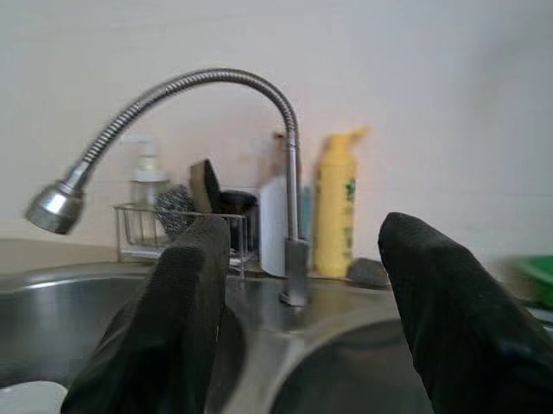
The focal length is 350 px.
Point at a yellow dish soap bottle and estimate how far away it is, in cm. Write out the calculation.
Pixel: (337, 172)
Opposite edges: (326, 276), (345, 133)
Size in pixels = √((345 − 326)² + (276 − 133)²) = 144 px
Actual size ≈ 18.9 cm
Distance from the camera = focal length × actual size / size in pixels = 350 × 18.9 / 144 = 45.9 cm
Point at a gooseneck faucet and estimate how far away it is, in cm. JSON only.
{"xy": [54, 210], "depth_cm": 30.1}
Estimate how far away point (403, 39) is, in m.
0.449
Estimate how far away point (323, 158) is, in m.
0.453
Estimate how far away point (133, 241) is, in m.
0.514
